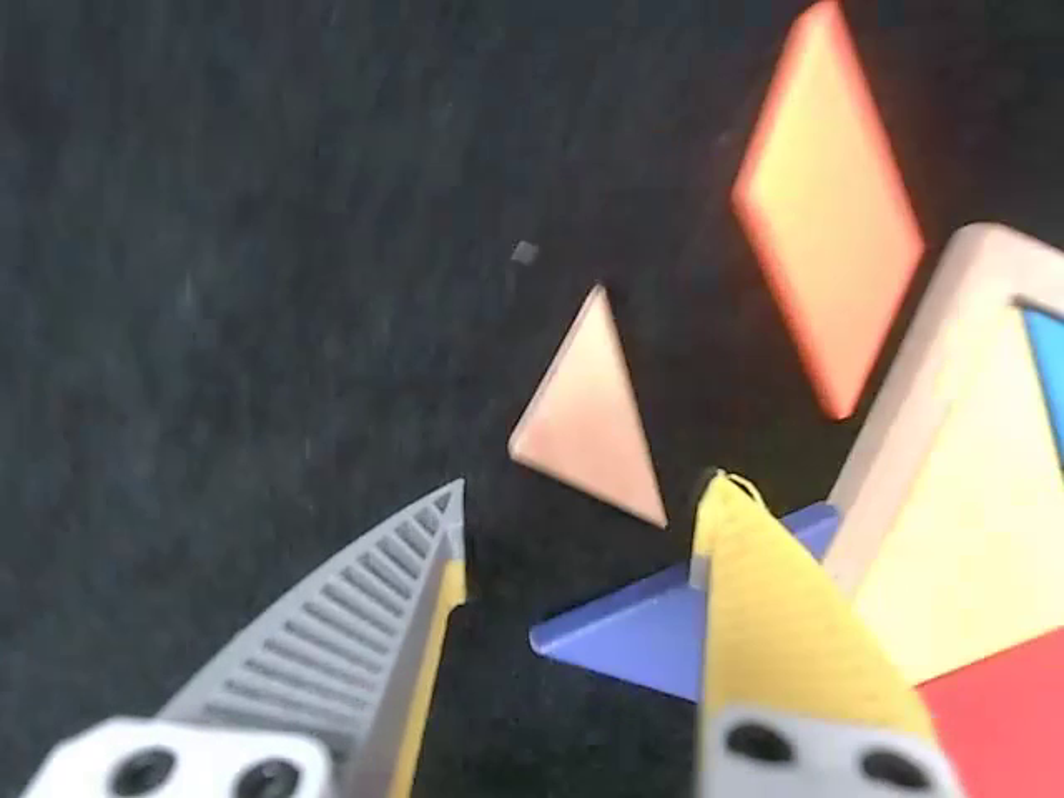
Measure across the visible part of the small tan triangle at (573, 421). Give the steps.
True span ≈ 2.5 cm
Edges: (511, 438), (635, 405)
Apparent span = √((635 - 511)² + (438 - 405)²) = 128 px
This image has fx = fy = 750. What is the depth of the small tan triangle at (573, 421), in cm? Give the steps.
Distance = focal length × true span / apparent span = 750 × 2.5 / 128 = 14.6 cm
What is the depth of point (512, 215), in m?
0.141
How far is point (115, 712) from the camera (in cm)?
15.5
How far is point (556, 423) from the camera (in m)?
0.148
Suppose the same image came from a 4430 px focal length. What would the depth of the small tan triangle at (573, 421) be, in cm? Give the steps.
Distance = focal length × true span / apparent span = 4430 × 2.5 / 128 = 86.5 cm
